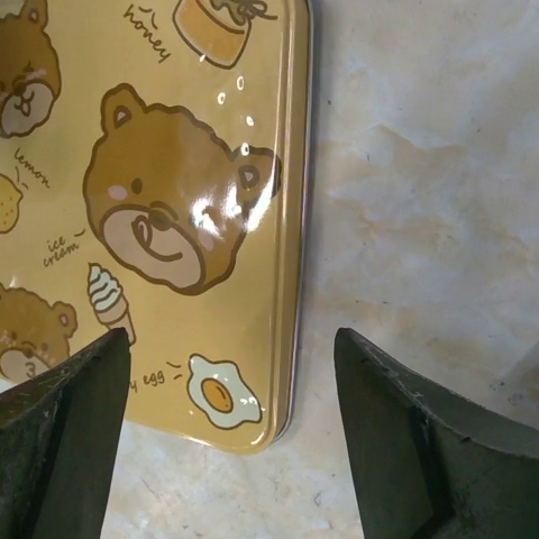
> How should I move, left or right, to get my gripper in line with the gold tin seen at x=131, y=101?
left
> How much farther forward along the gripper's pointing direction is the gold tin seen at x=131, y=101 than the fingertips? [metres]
0.089m
